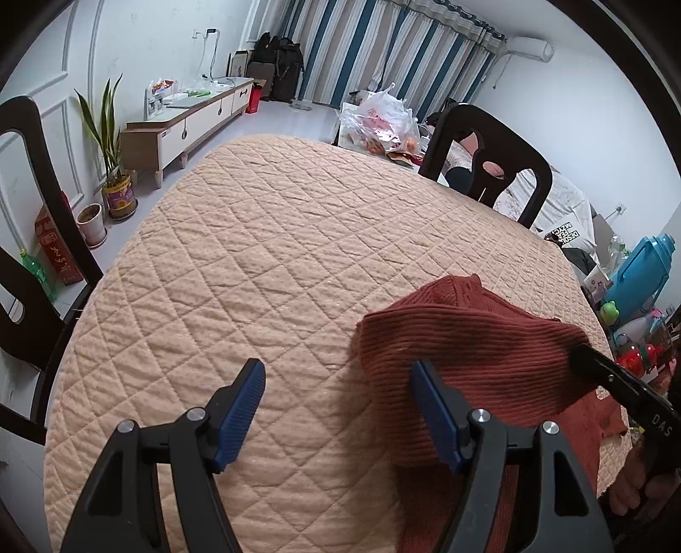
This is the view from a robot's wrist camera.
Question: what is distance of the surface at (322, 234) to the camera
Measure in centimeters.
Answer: The distance between the lens and the surface at (322, 234) is 24.3 centimeters.

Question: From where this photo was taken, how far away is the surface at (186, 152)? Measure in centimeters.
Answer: Seen from the camera, the surface at (186, 152) lies at a depth of 133.7 centimeters.

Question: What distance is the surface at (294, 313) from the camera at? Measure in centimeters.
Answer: Relative to the camera, the surface at (294, 313) sits at a depth of 18.3 centimeters.

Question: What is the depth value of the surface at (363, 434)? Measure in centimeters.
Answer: The surface at (363, 434) appears at a camera distance of 14.5 centimeters.

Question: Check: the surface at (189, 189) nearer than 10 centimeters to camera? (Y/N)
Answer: N

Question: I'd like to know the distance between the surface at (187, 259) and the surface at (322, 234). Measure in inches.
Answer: The distance from the surface at (187, 259) to the surface at (322, 234) is 4.9 inches.

